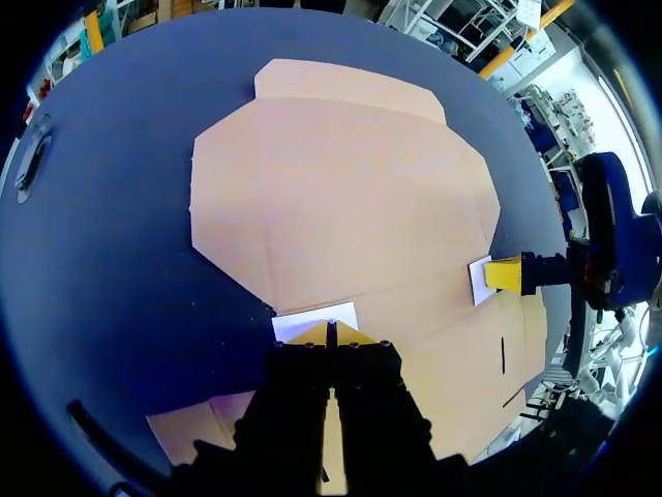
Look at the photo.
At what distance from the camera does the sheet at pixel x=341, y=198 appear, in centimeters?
12.3

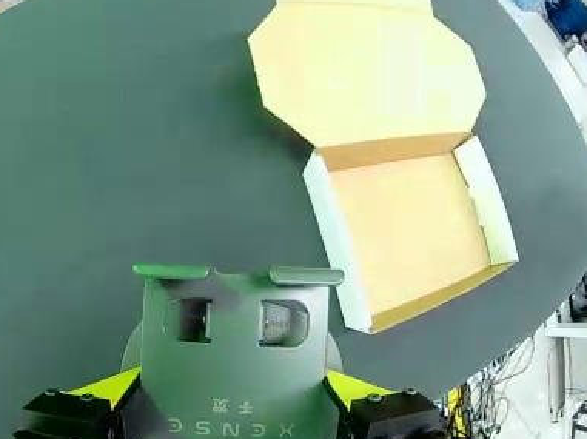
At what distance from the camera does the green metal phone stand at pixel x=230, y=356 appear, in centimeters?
8.6

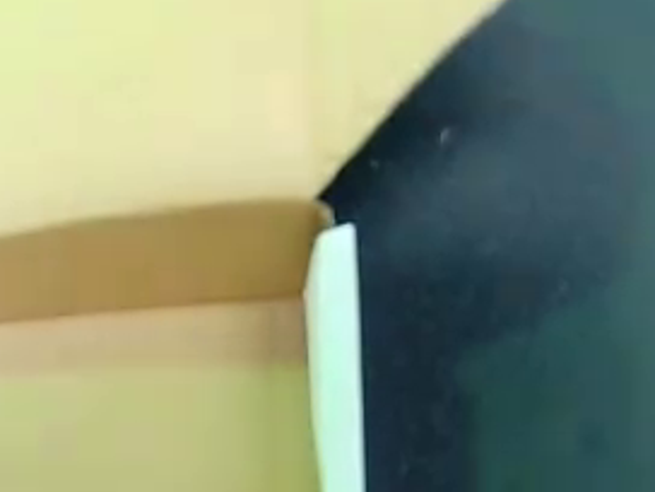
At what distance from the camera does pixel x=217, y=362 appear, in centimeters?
11.4

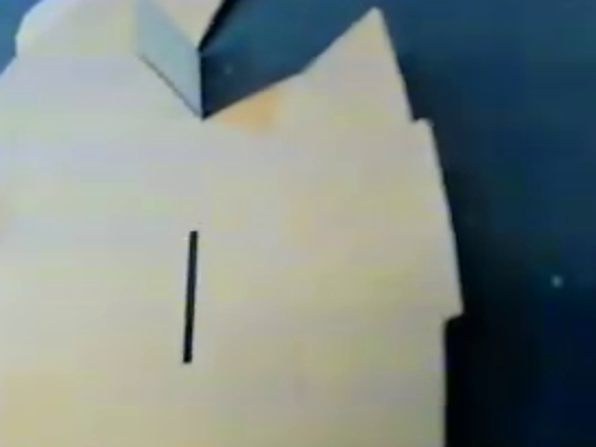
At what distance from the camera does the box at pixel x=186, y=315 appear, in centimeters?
13.9

